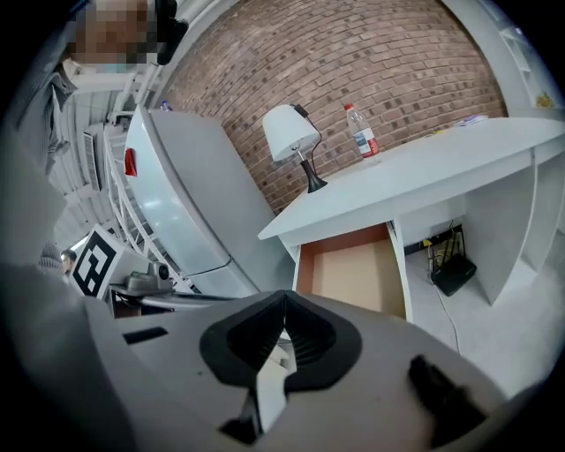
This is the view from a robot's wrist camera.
Question: So how far away from us is pixel <243, 184> in this picture, in cm?
Answer: 79.3

Question: How far into the scene is pixel <184, 253>, counting from the camera, in cm?
Answer: 58.0

Question: How far from the camera would you say pixel <290, 123> is, in cm?
Answer: 42.2

Question: What distance is pixel <353, 246> from the camera at, in cm?
Answer: 43.6

Question: How far does pixel <259, 290> lie from the point of view of this shot, in cm?
Answer: 59.3

Question: How far is pixel <196, 175> from me, looking through this camera, in cm?
Answer: 51.4

Question: What's the distance from my viewpoint to pixel <293, 182>, in cm?
Answer: 89.0

